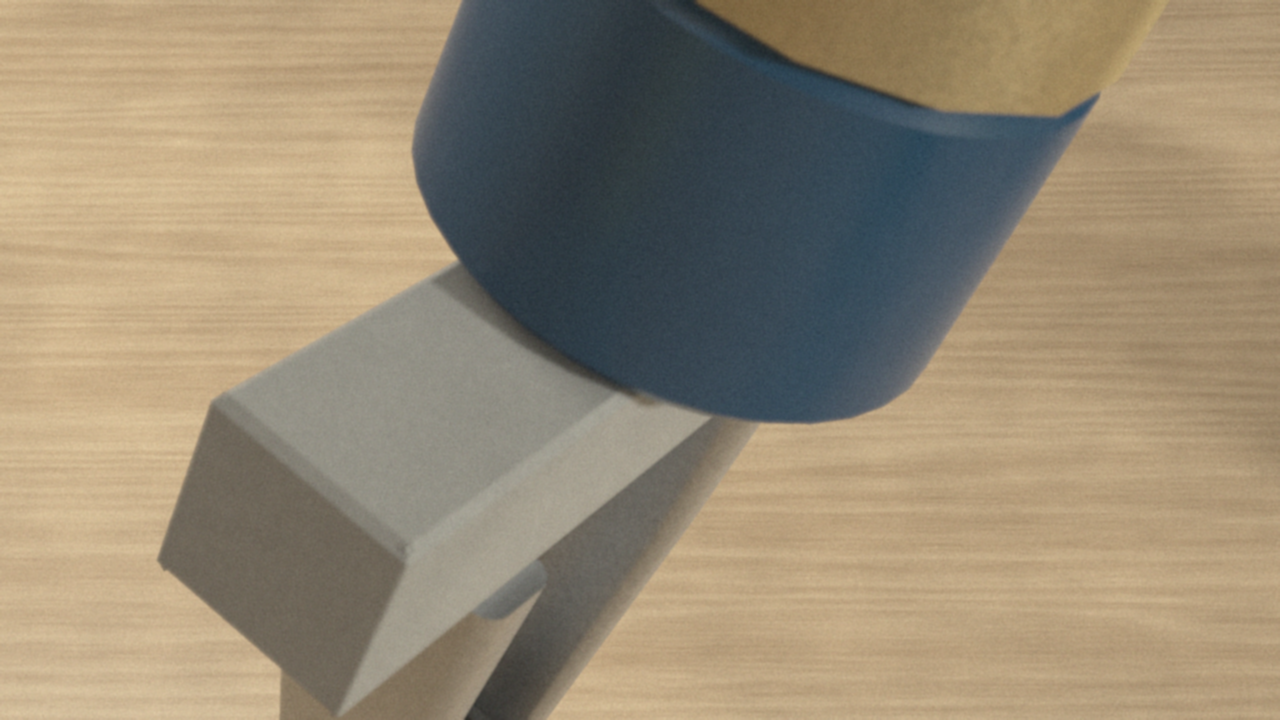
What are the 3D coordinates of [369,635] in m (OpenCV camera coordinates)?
(-0.026, 0.027, 0.190)

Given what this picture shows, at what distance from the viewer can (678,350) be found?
8.09 inches

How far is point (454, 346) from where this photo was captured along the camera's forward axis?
8.18 inches

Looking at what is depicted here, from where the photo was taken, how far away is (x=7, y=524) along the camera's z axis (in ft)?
1.626

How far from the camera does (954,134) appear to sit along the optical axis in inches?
7.50

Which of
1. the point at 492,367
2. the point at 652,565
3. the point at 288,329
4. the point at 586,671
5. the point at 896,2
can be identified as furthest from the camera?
the point at 288,329

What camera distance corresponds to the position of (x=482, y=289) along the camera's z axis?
0.710 feet

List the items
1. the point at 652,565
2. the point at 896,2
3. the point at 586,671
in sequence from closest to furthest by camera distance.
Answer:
the point at 896,2 → the point at 652,565 → the point at 586,671

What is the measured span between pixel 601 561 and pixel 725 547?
0.633ft

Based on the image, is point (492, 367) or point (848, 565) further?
point (848, 565)

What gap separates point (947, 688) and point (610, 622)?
0.177 m

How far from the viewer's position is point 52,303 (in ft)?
1.818

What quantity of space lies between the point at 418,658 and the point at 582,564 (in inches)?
2.52

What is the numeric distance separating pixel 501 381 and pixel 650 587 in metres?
0.276

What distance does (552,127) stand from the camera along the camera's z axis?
19.9cm

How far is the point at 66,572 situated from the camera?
48.4cm

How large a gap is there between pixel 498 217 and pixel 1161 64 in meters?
0.460

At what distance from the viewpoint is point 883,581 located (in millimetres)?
477

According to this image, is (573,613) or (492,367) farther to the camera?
(573,613)

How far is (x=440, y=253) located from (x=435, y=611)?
1.212ft

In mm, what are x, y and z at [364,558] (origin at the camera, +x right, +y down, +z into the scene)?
(-26, 19, 187)

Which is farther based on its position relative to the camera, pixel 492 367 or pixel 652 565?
pixel 652 565

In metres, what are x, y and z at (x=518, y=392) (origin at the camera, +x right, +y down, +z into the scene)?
(-0.013, 0.003, 0.206)
